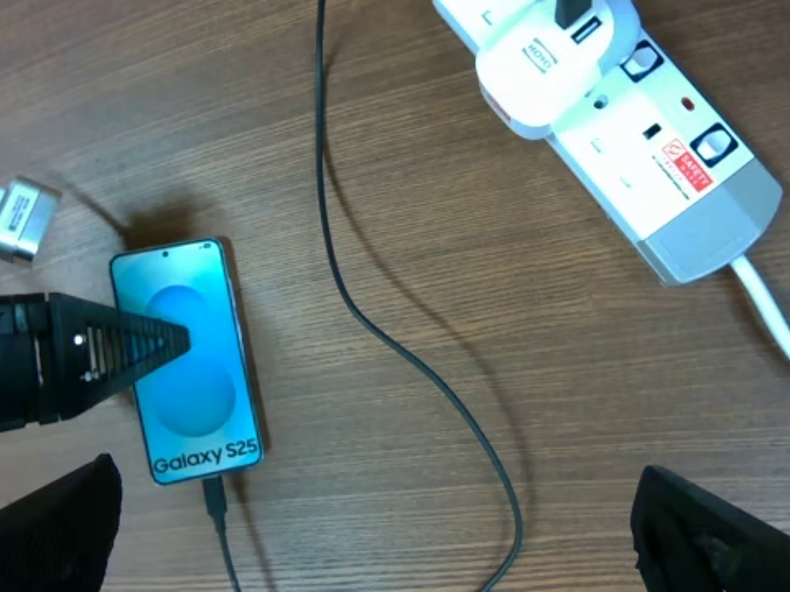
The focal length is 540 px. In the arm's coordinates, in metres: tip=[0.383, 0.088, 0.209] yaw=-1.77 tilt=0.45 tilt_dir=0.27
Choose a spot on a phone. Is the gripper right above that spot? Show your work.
Phone: pixel (171, 280)
Going straight down, the gripper lands at: (459, 343)
Gap right in the image ~ -0.181 m
Gap up in the image ~ 0.036 m
Image right, in the arm's axes = (cos(yaw), sin(yaw)) = (cos(-1.77), sin(-1.77)) = (-0.198, -0.980)
Image up, in the arm's axes = (-sin(yaw), cos(yaw)) = (0.980, -0.198)
Move = gap right * image right + gap up * image up = -0.181 * (-0.198, -0.980) + 0.036 * (0.980, -0.198) = (0.071, 0.170) m
Target = tip + move = (0.383, 0.088) + (0.071, 0.170) = (0.454, 0.258) m
Length of the move = sqrt(0.071**2 + 0.170**2) = 0.184 m
Lined up (within 0.02 m)? 0.184 >= 0.02, so no
